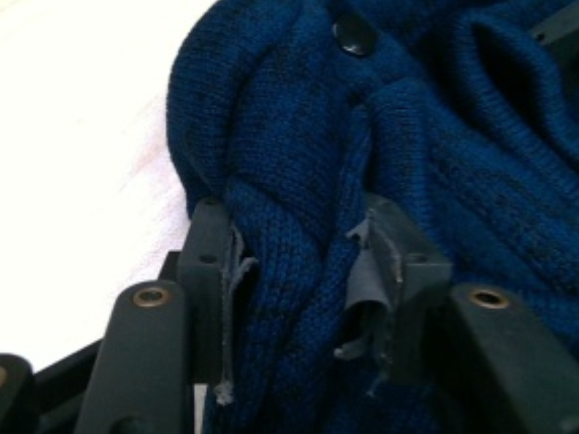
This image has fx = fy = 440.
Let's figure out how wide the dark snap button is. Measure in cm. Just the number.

1.0

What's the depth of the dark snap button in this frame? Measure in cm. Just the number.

9.5

